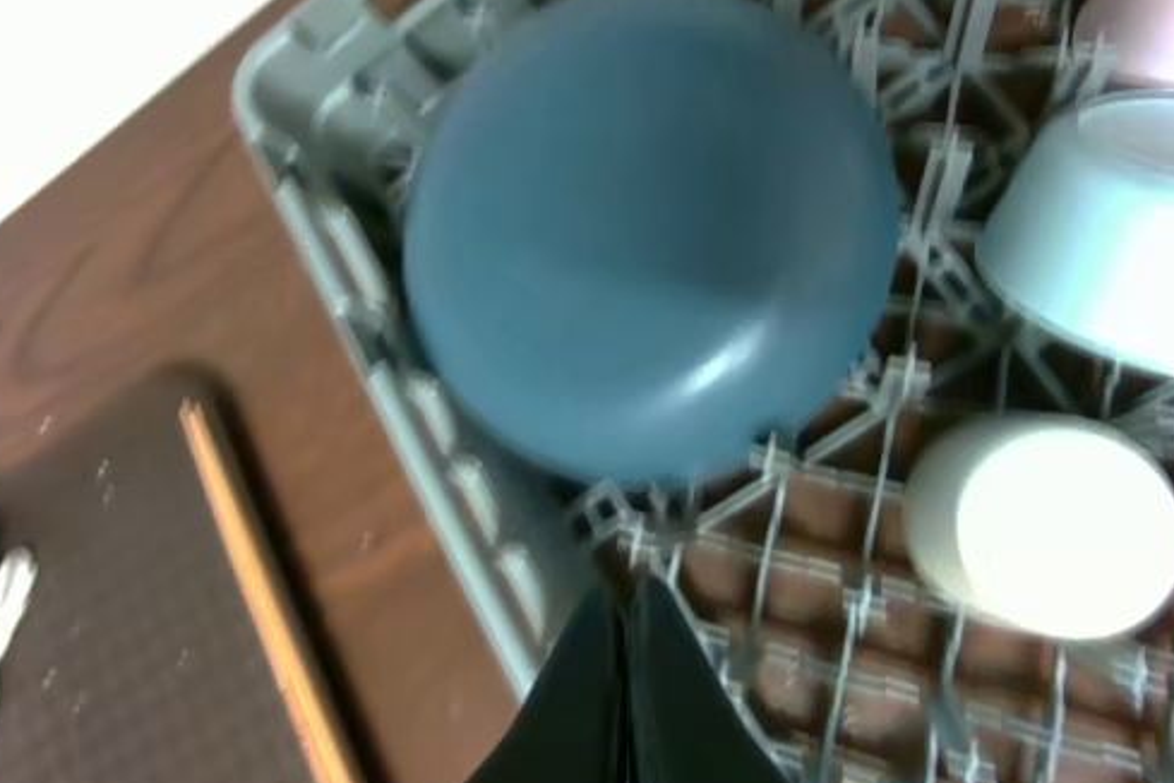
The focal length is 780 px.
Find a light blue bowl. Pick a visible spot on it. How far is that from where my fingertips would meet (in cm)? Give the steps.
Where the fingertips would meet: pixel (607, 649), depth ≈ 9.5 cm
Light blue bowl: pixel (651, 234), depth ≈ 26.2 cm
Forward = object depth − fingertip depth = 26.2 − 9.5 = 16.7 cm
Right of the fingertips ≈ 1.4 cm
Down from the fingertips ≈ -7.8 cm
Straight-line distance = √(forward² + right² + down²) = √(16.7² + 1.4² + (-7.8)²) = 18.5 cm
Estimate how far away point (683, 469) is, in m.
0.281
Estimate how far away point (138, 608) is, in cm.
42.6
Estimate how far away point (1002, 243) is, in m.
0.256
